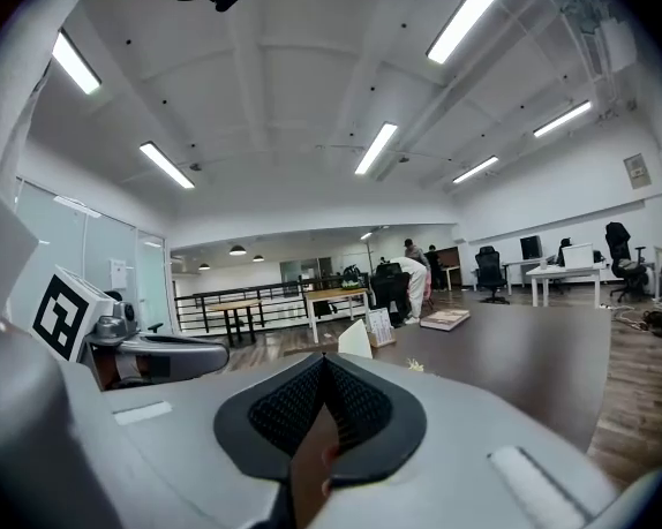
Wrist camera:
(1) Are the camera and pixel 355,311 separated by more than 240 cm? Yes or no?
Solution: yes
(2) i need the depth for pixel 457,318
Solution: Looks like 68 cm.
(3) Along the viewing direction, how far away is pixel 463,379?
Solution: Maybe 33 cm.
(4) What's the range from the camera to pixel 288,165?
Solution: Pixel 288,165 sits about 352 cm away.
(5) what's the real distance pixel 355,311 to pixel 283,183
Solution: I get 346 cm.
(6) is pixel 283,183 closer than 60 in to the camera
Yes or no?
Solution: no
